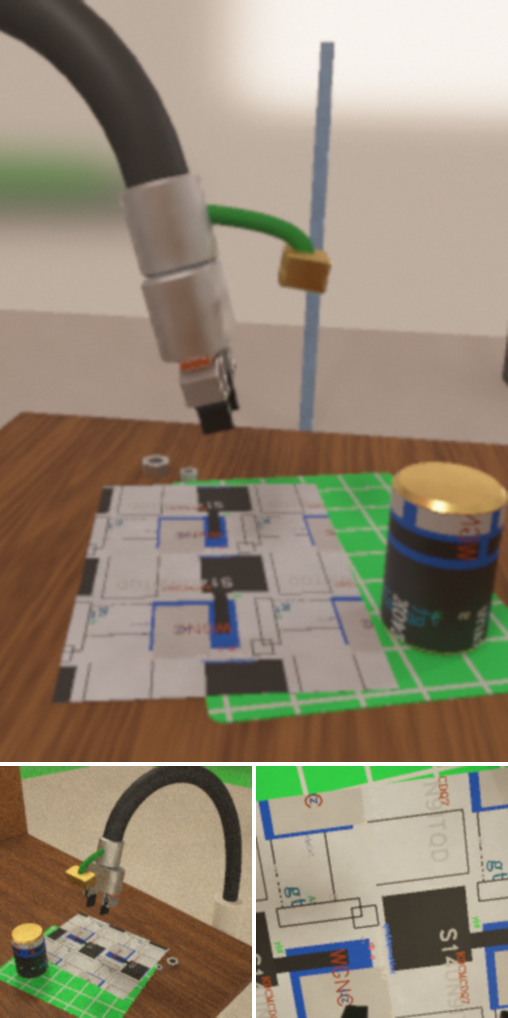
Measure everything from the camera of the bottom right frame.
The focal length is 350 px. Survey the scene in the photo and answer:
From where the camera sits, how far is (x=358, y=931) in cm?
22.6

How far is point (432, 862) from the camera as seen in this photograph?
0.221m

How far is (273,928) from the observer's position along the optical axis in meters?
0.227

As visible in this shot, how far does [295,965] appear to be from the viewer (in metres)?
0.229

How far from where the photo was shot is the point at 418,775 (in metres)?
0.218

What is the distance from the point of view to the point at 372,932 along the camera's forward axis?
22.5cm
